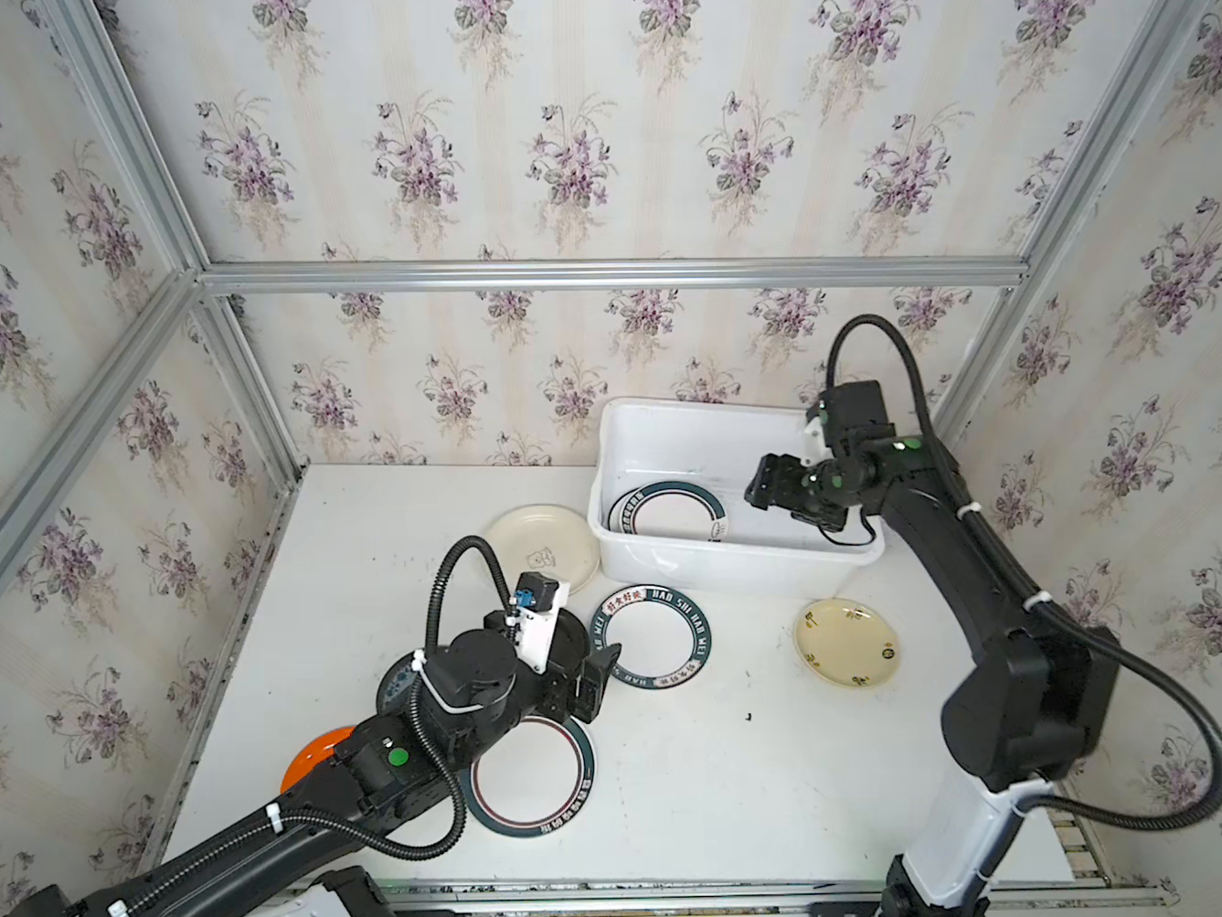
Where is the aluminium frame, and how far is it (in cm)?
(1017, 273), 98.8 cm
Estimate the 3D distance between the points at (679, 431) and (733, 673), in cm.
42.0
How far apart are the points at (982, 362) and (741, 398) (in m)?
0.388
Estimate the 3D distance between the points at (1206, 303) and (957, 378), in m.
0.413
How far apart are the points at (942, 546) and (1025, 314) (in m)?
0.685
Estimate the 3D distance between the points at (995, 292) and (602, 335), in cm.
61.4
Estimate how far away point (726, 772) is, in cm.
88.9
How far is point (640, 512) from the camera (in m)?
1.154
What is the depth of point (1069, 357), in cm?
94.5
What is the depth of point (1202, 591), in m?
0.747
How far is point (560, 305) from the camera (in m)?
1.079
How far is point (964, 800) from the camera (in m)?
0.562
